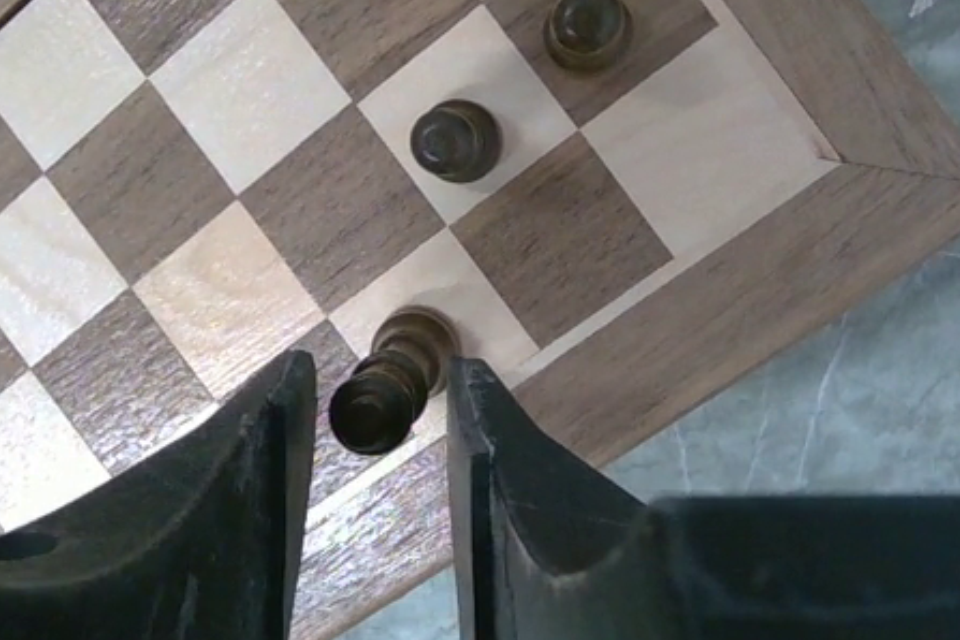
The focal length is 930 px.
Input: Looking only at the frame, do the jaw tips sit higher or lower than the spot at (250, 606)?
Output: higher
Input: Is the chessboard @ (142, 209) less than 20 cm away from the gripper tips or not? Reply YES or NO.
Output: YES
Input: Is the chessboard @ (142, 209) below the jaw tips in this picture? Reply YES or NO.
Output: NO
